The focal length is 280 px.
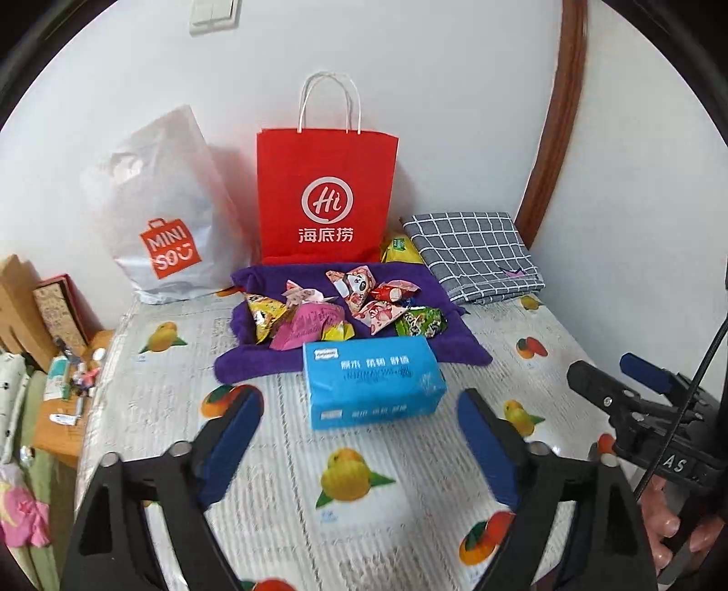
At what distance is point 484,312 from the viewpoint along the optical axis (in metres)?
0.51

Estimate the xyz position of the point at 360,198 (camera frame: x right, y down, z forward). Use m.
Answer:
(0.003, -0.197, 0.442)

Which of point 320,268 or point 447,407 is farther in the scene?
point 320,268

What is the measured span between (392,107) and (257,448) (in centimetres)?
59.7

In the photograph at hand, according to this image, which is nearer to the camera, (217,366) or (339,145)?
(217,366)

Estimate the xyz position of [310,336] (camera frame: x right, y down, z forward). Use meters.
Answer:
(-0.060, 0.026, 0.343)

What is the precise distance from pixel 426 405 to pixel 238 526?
0.25m

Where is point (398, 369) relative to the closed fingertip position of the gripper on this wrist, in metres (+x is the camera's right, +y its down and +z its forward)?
(0.045, 0.025, 0.176)

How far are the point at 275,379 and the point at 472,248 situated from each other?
0.50 metres

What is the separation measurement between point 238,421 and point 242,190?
1.655 feet

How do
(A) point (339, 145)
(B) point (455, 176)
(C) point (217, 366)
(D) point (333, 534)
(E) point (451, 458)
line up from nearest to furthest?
(D) point (333, 534) → (E) point (451, 458) → (C) point (217, 366) → (A) point (339, 145) → (B) point (455, 176)

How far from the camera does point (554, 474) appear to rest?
0.06 m

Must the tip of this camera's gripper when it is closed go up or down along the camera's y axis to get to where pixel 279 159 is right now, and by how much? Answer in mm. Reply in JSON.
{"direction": "up", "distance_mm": 270}

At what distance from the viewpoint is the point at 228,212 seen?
404 mm

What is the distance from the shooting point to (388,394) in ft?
0.93

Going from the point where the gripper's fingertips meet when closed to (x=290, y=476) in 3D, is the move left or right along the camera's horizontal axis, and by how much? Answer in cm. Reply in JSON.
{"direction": "left", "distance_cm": 7.2}

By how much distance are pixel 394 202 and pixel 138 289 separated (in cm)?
55.6

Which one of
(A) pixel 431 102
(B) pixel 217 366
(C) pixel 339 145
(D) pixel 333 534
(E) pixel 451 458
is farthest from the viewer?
(A) pixel 431 102

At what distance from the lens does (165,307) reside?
1.367 ft

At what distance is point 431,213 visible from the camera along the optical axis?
1.937ft

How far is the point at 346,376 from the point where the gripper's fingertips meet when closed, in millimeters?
165

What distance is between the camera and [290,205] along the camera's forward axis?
422mm

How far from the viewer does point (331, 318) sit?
35.5 centimetres

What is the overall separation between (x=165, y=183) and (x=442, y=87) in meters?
0.53

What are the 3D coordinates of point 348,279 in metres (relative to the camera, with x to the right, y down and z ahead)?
(-0.017, -0.058, 0.449)

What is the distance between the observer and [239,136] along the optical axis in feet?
1.29
